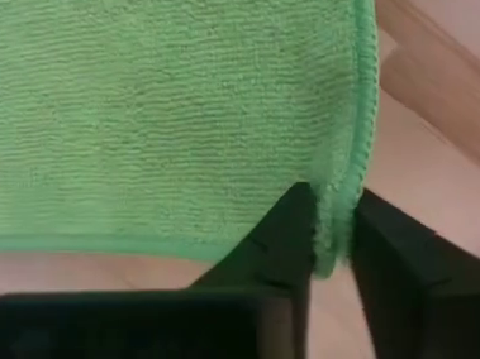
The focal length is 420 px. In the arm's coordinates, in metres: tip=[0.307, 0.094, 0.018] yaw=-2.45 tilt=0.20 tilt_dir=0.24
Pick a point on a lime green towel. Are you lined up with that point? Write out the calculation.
Lime green towel: pixel (136, 38)
Going straight down, the gripper lands at: (347, 166)
Gap right in the picture: about -0.068 m
Gap up in the picture: about 0.041 m
Picture right, in the arm's axes = (cos(yaw), sin(yaw)) = (cos(-2.45), sin(-2.45)) = (-0.770, -0.638)
Picture up, in the arm's axes = (-sin(yaw), cos(yaw)) = (0.638, -0.770)
Move = gap right * picture right + gap up * picture up = -0.068 * (-0.770, -0.638) + 0.041 * (0.638, -0.770) = (0.079, 0.012) m
Goal = tip + move = (0.307, 0.094) + (0.079, 0.012) = (0.386, 0.106) m
Length of the move = sqrt(0.079^2 + 0.012^2) = 0.080 m
Lined up (within 0.02 m)? 0.080 >= 0.02, so no
